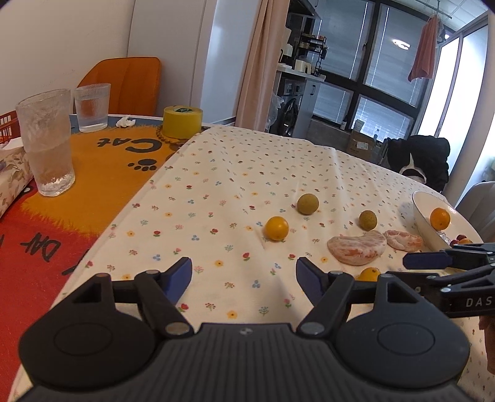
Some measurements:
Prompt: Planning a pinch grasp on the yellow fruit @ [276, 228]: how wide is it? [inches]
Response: Approx. 1.0 inches

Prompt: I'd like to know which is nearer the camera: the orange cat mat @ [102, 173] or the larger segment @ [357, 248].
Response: The larger segment

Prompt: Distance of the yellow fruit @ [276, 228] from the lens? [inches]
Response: Approx. 8.9 inches

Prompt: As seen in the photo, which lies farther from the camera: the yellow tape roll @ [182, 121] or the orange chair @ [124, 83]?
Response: The orange chair

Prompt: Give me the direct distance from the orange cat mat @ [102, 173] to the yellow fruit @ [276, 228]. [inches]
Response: Approx. 9.8 inches

